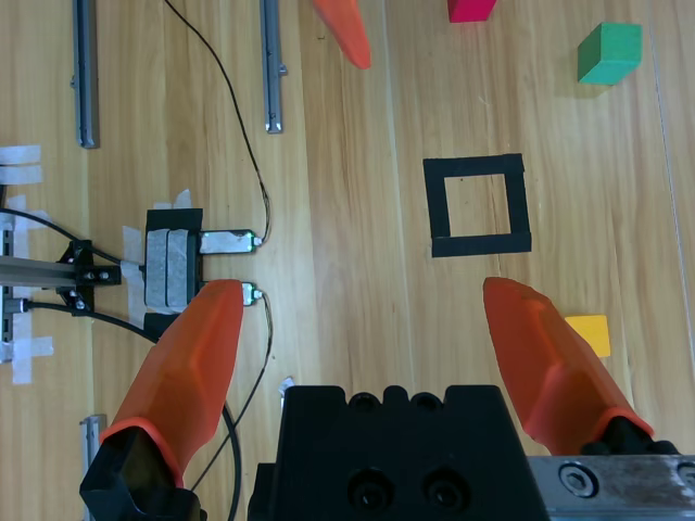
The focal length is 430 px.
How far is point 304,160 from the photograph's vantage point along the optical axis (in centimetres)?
43.5

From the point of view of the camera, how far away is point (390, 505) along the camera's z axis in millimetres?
63

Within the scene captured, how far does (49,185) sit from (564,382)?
497mm

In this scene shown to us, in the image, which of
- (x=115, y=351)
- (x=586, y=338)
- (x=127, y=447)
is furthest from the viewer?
(x=115, y=351)

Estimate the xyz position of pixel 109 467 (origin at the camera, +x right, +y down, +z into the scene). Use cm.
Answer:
(-4.4, 3.7, 7.8)

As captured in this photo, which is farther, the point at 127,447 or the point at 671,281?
the point at 671,281

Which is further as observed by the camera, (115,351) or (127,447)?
(115,351)

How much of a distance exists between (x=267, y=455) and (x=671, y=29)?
61.2 cm

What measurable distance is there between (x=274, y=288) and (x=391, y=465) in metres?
0.367

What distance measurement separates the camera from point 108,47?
1.443ft

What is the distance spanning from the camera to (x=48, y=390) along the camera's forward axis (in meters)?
0.415

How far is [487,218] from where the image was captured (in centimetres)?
43.4

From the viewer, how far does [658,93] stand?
44.7 centimetres

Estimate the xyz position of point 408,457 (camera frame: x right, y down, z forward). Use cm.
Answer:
(1.0, 3.1, 6.9)

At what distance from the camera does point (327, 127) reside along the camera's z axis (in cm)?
43.8

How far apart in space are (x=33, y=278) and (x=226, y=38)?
0.298 metres

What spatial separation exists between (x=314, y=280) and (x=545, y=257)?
0.776ft

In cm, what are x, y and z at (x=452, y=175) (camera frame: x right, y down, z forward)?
(10.8, -9.7, 43.7)

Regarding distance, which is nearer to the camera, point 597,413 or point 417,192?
point 597,413

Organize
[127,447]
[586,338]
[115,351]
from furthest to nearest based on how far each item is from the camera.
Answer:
[115,351] > [586,338] > [127,447]

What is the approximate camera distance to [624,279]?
432 mm

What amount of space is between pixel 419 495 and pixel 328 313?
1.191ft

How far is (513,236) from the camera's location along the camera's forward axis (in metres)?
0.433
